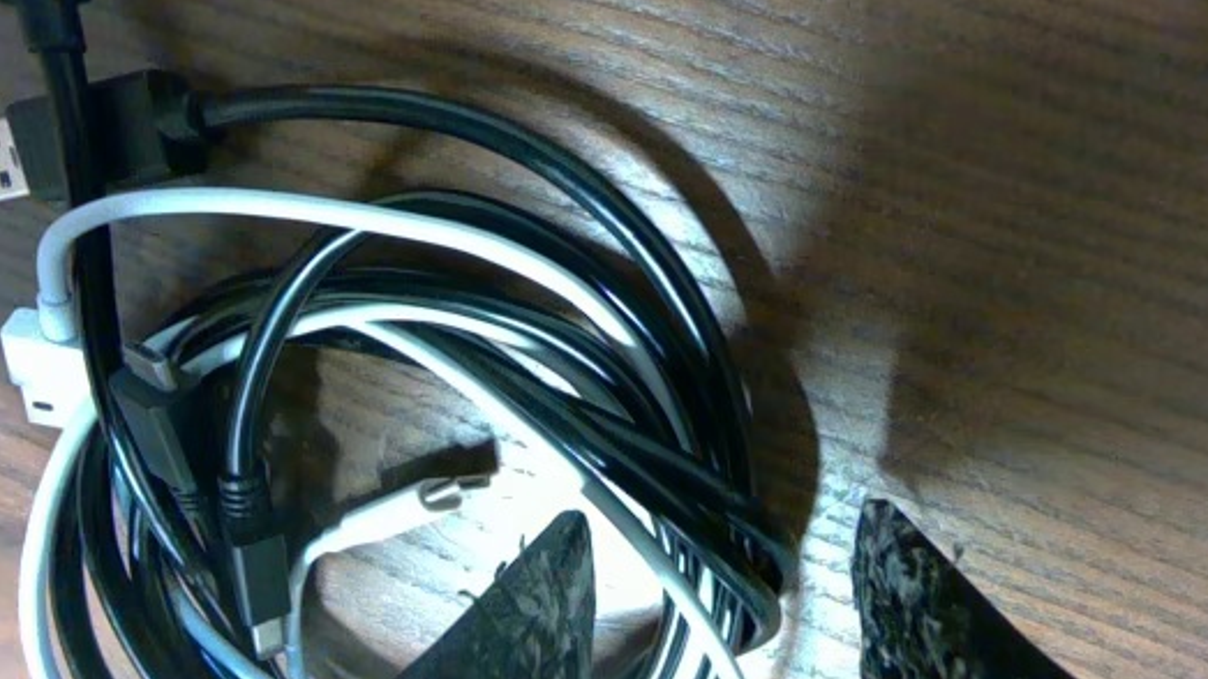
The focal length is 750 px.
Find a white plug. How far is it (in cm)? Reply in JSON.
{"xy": [47, 363], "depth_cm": 10.9}
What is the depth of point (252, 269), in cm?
11.6
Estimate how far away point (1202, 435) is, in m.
0.096
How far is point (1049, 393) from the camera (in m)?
0.098
